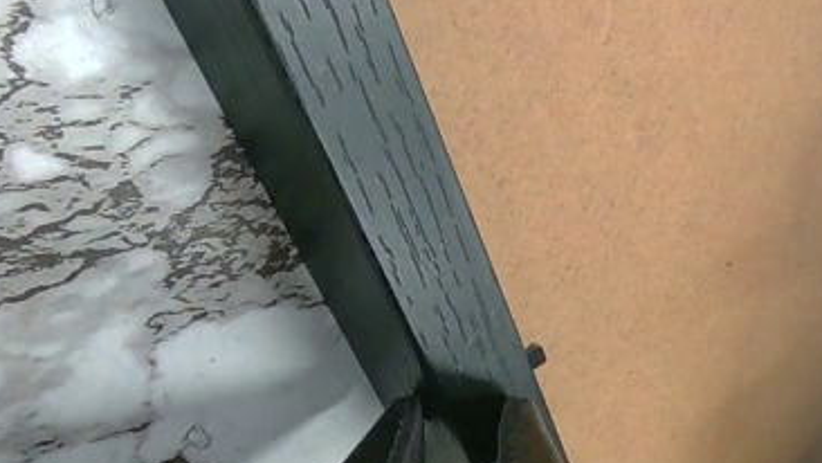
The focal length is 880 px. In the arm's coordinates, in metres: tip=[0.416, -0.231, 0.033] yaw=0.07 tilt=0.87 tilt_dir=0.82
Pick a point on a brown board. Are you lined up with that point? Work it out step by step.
Brown board: pixel (769, 28)
Going straight down, the gripper lands at: (459, 418)
Error right in the image ≈ 0.087 m
Error up in the image ≈ 0.062 m
Image right, in the arm's axes = (cos(yaw), sin(yaw)) = (cos(0.07), sin(0.07)) = (0.998, 0.070)
Image up, in the arm's axes = (-sin(yaw), cos(yaw)) = (-0.070, 0.998)
Move = error right · image right + error up · image up = 0.087 · (0.998, 0.070) + 0.062 · (-0.070, 0.998) = (0.082, 0.068) m
Target = tip + move = (0.416, -0.231) + (0.082, 0.068) = (0.498, -0.163) m
Length of the move = √(0.082² + 0.068²) = 0.107 m
Lined up (within 0.02 m)? 0.107 ≥ 0.02, so no
